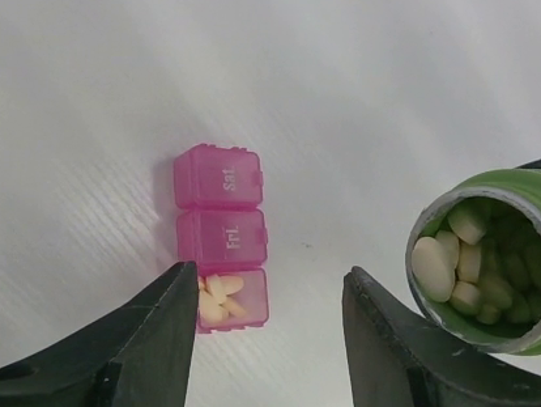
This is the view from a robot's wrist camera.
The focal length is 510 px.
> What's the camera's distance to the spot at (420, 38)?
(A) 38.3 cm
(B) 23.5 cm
(A) 38.3 cm
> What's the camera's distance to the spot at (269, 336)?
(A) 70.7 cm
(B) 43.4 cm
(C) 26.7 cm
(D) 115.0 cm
(C) 26.7 cm
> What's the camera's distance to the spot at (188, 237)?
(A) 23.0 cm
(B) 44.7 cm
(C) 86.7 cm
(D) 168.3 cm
(A) 23.0 cm
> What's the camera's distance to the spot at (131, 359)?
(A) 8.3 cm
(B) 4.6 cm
(A) 8.3 cm
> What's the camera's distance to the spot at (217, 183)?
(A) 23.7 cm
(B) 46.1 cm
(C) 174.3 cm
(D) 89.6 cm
(A) 23.7 cm
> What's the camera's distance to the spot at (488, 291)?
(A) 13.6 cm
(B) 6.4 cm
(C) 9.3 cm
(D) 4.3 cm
(A) 13.6 cm
